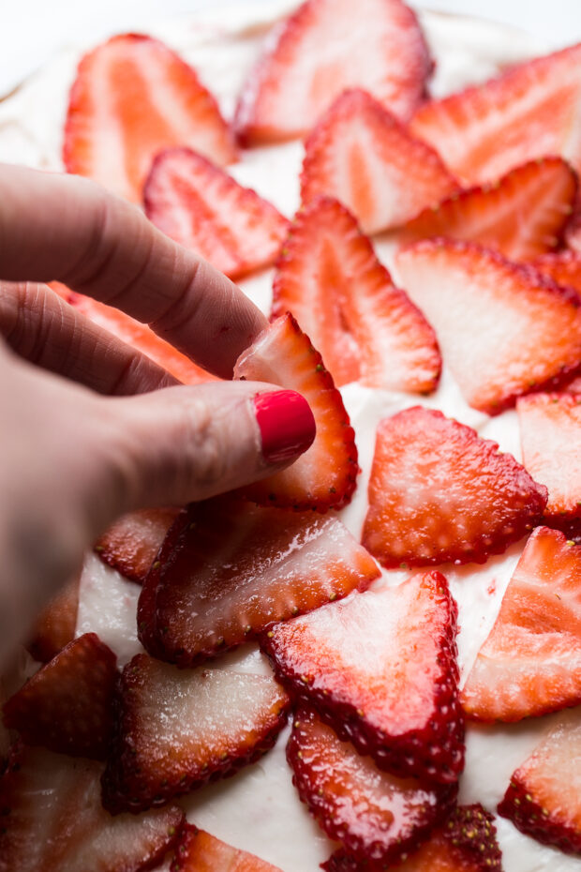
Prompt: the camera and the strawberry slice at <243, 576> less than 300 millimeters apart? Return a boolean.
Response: true

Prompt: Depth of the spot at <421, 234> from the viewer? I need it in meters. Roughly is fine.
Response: The spot at <421, 234> sits about 0.24 meters away.

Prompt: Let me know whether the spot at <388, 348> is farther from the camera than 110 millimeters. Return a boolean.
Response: true

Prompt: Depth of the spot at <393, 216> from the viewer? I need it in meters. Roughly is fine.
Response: Maybe 0.24 meters.

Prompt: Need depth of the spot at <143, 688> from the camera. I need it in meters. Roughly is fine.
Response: Approximately 0.19 meters.

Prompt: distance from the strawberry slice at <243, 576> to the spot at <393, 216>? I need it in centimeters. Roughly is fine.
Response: My estimate is 8 centimeters.

